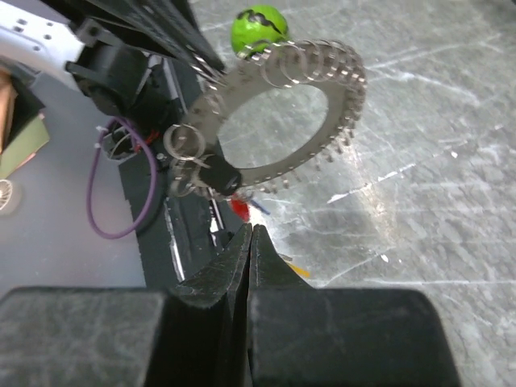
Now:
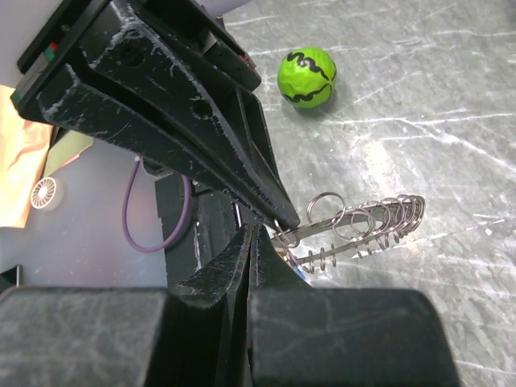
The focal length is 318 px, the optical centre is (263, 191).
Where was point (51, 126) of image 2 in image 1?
[0, 130]
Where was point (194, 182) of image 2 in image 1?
[159, 157]
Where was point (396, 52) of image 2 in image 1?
[344, 7]
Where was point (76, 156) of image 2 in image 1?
[32, 156]
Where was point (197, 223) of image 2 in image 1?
[167, 198]
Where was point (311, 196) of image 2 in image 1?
[279, 151]
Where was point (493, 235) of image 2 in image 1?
[459, 157]
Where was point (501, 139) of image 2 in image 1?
[453, 69]
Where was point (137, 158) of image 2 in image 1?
[97, 145]
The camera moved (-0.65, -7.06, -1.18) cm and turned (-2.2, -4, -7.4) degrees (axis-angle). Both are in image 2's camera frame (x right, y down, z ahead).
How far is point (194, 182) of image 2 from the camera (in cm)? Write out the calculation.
In image 1: (159, 157)
Lens distortion: small
Corrected for the turn = (159, 157) rotated by (2.2, 4, 7.4) degrees = (188, 134)
Parallax in y = 134 - 182 = -48 px
Pixels from centre = 134 - 191 = -57 px
Depth = (focal length * move down - pixels from centre * move ahead) / parallax = (318 * (-7.06) - (-57) * (-1.18)) / (-48) = (-2245.08 - 67.26) / (-48) = -2312.34 / (-48) = 48.2 cm
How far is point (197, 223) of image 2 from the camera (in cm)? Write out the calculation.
In image 1: (167, 198)
Lens distortion: small
Corrected for the turn = (167, 198) rotated by (2.2, 4, 7.4) degrees = (191, 175)
Parallax in y = 175 - 223 = -48 px
Pixels from centre = 175 - 191 = -16 px
Depth = (focal length * move down - pixels from centre * move ahead) / parallax = (318 * (-7.06) - (-16) * (-1.18)) / (-48) = (-2245.08 - 18.88) / (-48) = -2263.96 / (-48) = 47.2 cm
